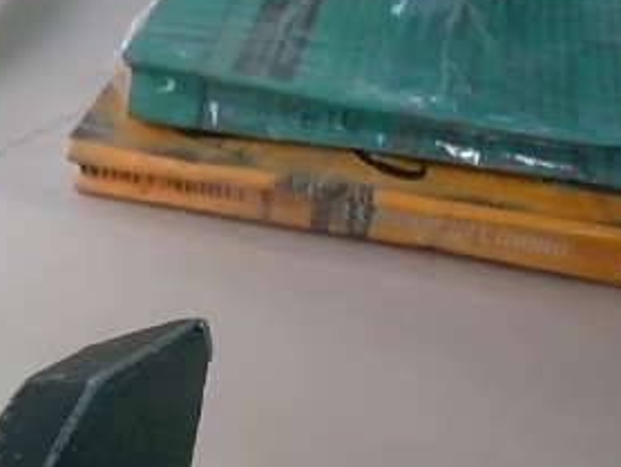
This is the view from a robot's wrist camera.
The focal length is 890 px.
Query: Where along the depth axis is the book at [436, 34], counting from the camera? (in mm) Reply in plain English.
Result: It's about 326 mm away.
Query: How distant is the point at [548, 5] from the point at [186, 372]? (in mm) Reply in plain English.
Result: That's roughly 301 mm.
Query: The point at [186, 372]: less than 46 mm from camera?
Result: no
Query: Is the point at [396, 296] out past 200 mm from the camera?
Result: yes
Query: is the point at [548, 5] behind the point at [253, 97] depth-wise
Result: yes
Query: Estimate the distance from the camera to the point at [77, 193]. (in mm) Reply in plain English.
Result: The point at [77, 193] sits about 314 mm away.
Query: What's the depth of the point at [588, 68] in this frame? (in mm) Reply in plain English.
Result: About 313 mm from the camera.
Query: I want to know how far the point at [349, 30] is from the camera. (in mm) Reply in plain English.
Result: Maybe 324 mm.
